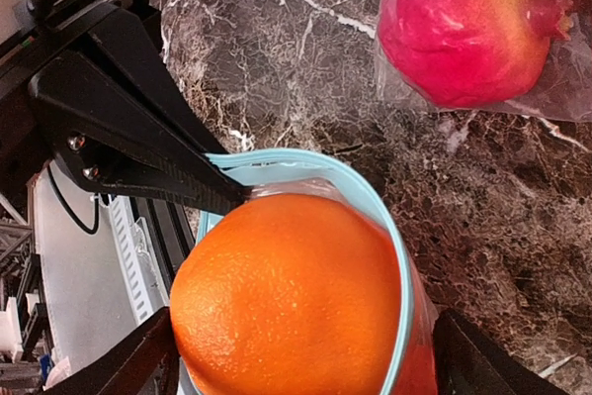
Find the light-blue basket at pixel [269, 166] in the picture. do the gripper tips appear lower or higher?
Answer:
lower
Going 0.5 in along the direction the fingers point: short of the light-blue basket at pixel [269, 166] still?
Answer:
yes
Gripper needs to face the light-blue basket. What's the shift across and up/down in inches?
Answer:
left 0.5, then up 1.6
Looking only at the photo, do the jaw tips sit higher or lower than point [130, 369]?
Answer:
higher
